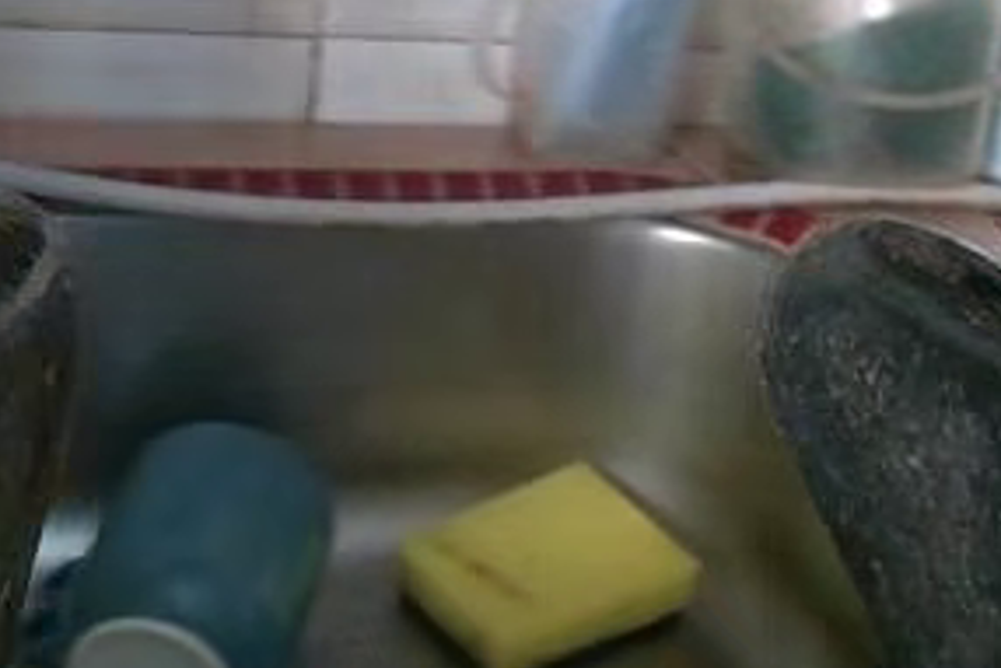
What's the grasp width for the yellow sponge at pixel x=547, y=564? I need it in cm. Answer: about 7.0 centimetres
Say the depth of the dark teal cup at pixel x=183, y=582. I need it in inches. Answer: about 16.9 inches
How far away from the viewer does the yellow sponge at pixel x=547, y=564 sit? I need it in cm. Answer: about 51.4 centimetres
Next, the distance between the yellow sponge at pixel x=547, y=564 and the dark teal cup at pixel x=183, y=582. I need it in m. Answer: about 0.152 metres
